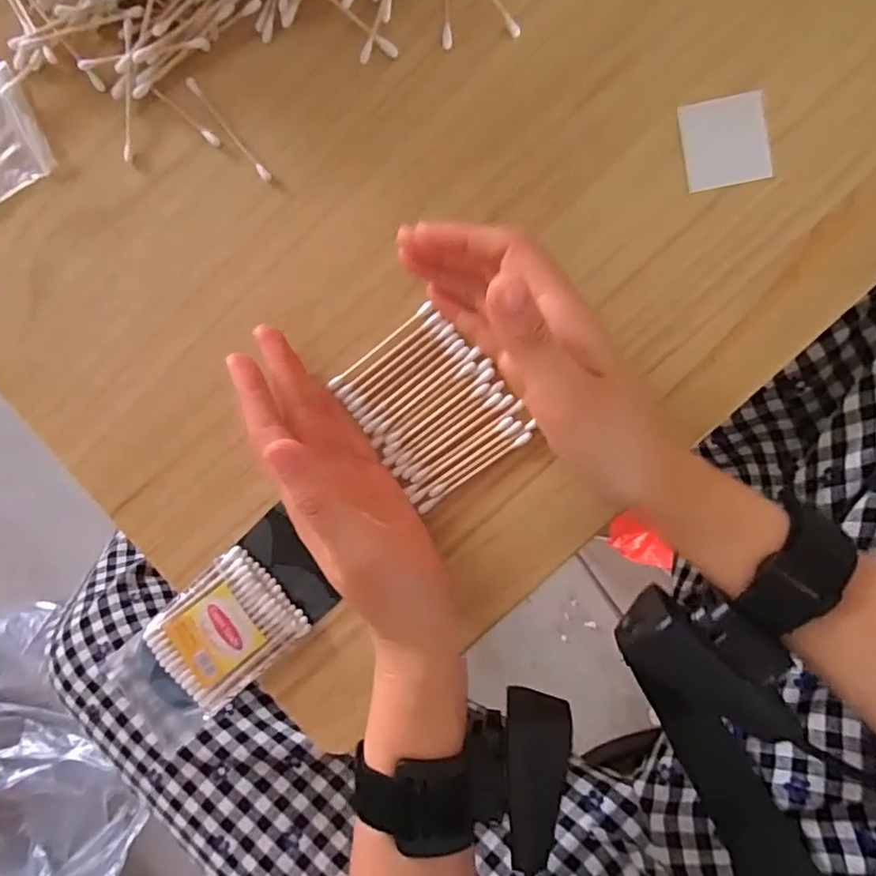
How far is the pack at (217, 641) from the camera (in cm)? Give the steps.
Edge pixels: (170, 676), (274, 580)
Actual size ~ 7.8 cm
Size in pixels = sqrt((274 - 170)**2 + (676 - 580)**2) = 142 px
Focal length ~ 590 px
Depth = focal length * actual size / size in pixels = 590 * 7.8 / 142 = 32.4 cm
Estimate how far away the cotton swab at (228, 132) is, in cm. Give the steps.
Edge pixels: (186, 78), (271, 182)
Actual size ~ 7.2 cm
Size in pixels = sqrt((271 - 186)**2 + (182 - 78)**2) = 134 px
Depth = focal length * actual size / size in pixels = 590 * 7.2 / 134 = 31.7 cm
